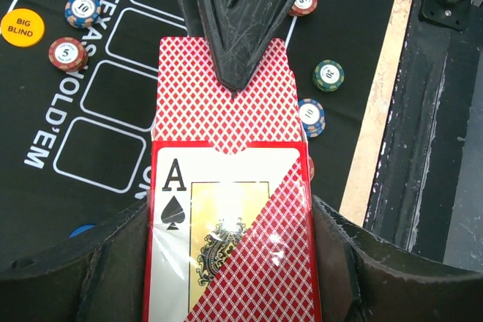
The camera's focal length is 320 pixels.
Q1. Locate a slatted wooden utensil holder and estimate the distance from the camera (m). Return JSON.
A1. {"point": null, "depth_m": null}

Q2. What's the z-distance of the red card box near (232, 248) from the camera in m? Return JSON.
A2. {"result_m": 0.115}

